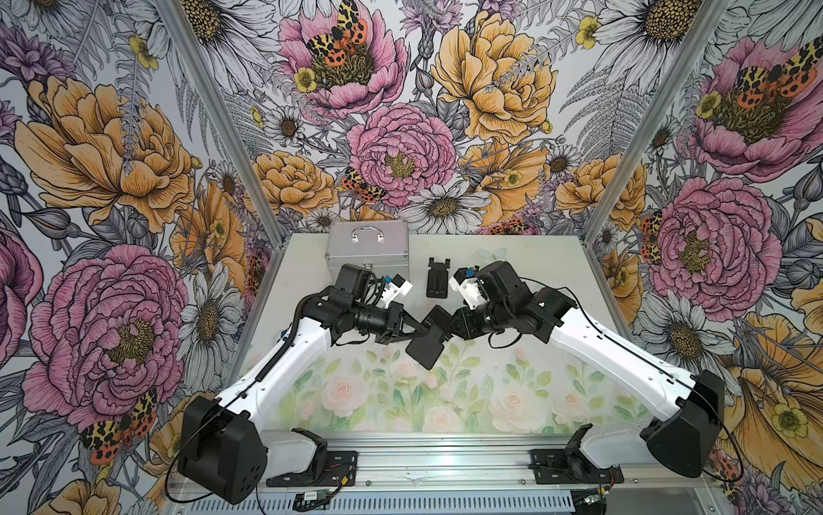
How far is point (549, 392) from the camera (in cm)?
87.5
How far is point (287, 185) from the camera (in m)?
1.099
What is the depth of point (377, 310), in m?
0.674
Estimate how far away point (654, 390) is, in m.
0.429
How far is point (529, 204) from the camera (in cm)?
116.5
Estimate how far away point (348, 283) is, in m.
0.626
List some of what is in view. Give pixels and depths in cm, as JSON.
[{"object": "black folded phone stand front", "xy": [438, 277], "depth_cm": 102.9}, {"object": "aluminium front rail", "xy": [405, 468], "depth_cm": 77.1}, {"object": "small green circuit board", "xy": [319, 497], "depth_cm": 71.5}]
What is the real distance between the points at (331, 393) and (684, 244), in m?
0.991
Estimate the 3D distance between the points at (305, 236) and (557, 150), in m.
0.939
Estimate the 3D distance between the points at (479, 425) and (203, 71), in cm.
111.9
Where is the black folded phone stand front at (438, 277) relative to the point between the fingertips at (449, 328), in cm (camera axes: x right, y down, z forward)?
-1.2, -10.8, 27.4
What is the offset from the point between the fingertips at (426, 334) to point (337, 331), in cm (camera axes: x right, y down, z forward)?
-16.1, -3.2, -13.1
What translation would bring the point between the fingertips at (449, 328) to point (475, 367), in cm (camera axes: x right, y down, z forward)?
8.6, 13.9, 16.3
